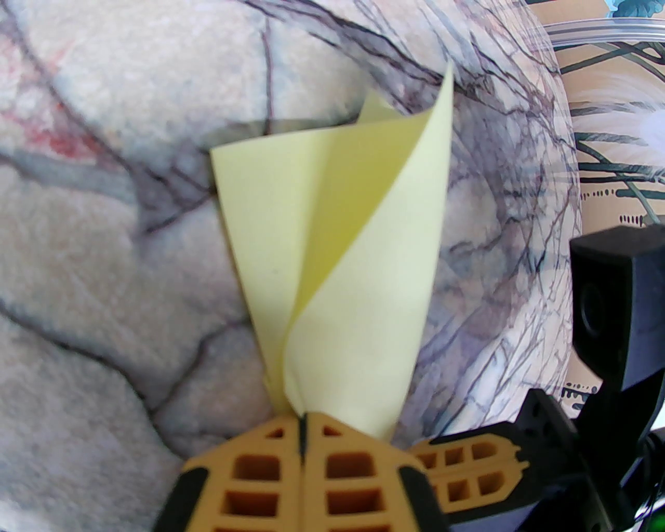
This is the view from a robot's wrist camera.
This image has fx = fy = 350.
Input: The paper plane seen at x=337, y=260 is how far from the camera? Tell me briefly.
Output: Around 8.8cm.
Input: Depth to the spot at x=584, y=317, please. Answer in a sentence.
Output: The spot at x=584, y=317 sits about 8.6cm away.
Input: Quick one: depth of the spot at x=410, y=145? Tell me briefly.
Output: Around 8.7cm.
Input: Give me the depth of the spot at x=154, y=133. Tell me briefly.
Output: About 6.7cm from the camera.
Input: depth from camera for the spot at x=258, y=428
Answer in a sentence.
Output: I'd say 7.9cm.
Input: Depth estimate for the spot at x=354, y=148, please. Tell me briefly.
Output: Approximately 8.9cm.
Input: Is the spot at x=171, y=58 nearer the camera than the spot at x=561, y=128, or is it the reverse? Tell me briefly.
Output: The spot at x=171, y=58, I think.
